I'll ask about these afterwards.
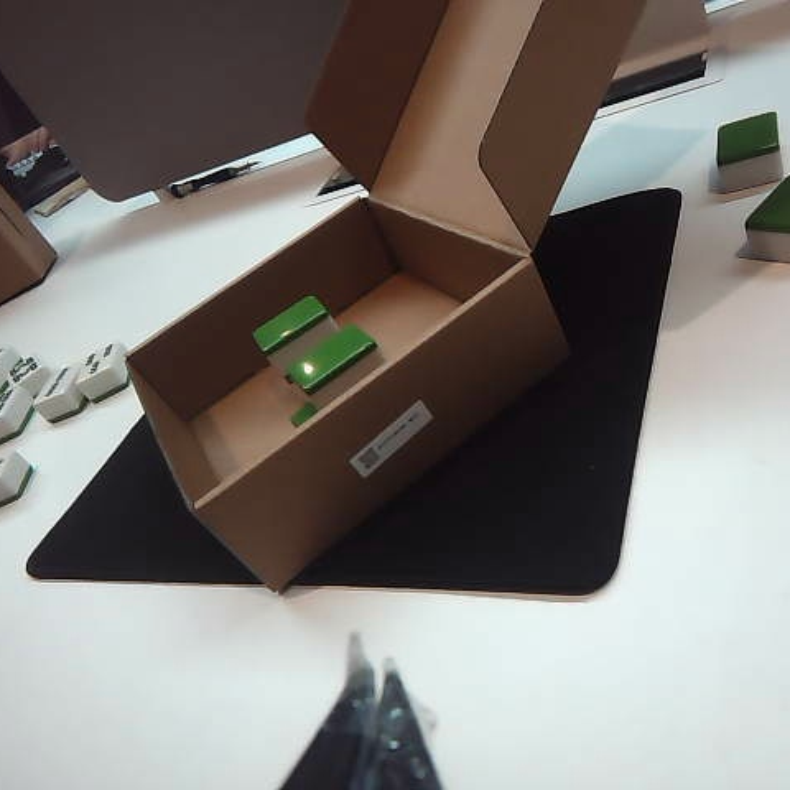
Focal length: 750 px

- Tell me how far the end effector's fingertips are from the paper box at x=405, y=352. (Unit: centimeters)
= 23.7
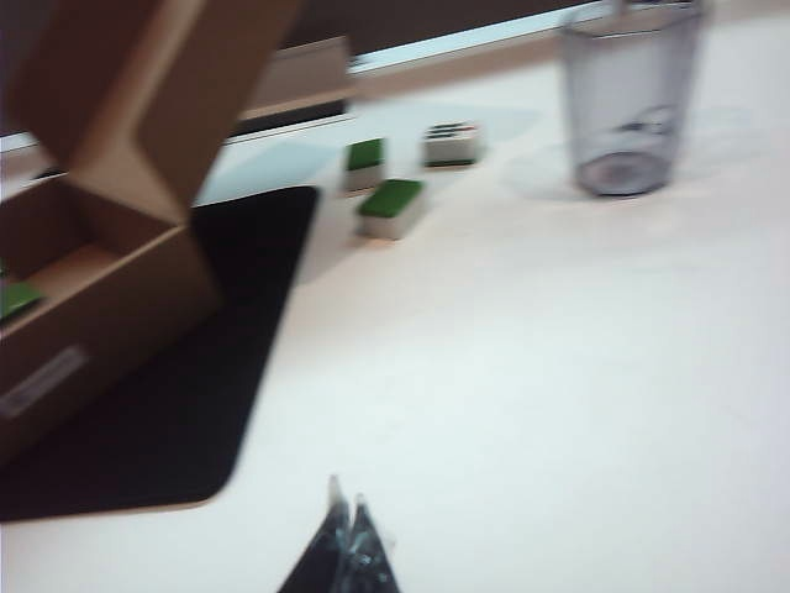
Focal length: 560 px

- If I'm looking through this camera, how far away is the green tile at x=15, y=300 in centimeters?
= 31.9
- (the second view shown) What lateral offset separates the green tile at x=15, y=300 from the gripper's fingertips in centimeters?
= left: 21.4
